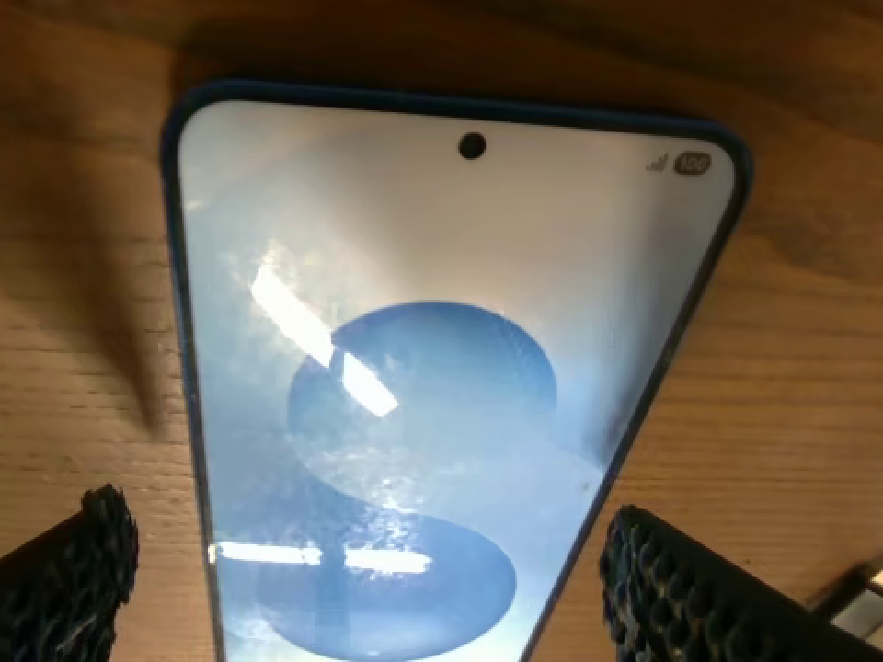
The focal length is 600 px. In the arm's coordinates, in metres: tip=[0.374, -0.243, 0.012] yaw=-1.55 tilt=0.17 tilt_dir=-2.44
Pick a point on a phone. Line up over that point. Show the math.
Phone: pixel (447, 251)
Going straight down, the gripper lands at: (355, 484)
Offset right in the picture ≈ 0.013 m
Offset up in the picture ≈ 0.045 m
Picture right, in the arm's axes = (cos(yaw), sin(yaw)) = (cos(-1.55), sin(-1.55)) = (0.021, -1.000)
Picture up, in the arm's axes = (-sin(yaw), cos(yaw)) = (1.000, 0.021)
Move = offset right × picture right + offset up × picture up = 0.013 × (0.021, -1.000) + 0.045 × (1.000, 0.021) = (0.045, -0.012) m
Goal = tip + move = (0.374, -0.243) + (0.045, -0.012) = (0.419, -0.255) m
Length of the move = √(0.045² + (-0.012)²) = 0.047 m
Already lined up (within 0.02 m)? 0.047 ≥ 0.02, so no
